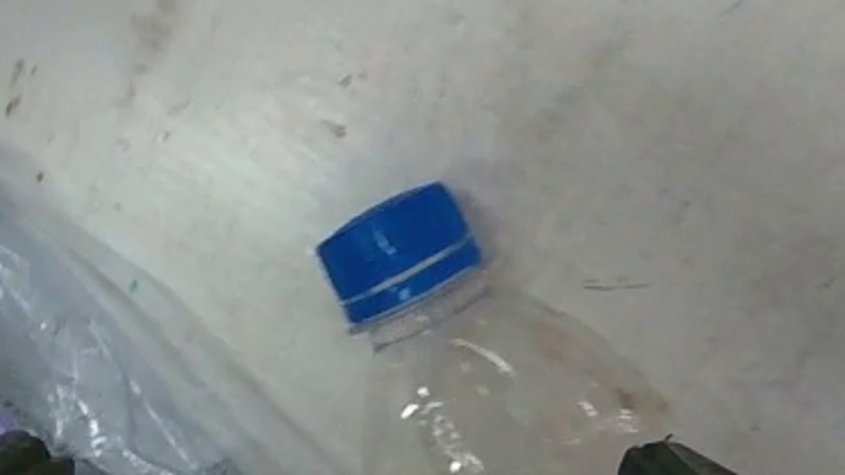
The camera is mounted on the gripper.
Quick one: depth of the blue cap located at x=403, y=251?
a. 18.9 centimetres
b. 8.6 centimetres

a

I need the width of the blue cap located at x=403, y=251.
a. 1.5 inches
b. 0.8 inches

b

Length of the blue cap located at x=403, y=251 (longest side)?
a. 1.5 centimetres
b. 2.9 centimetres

b

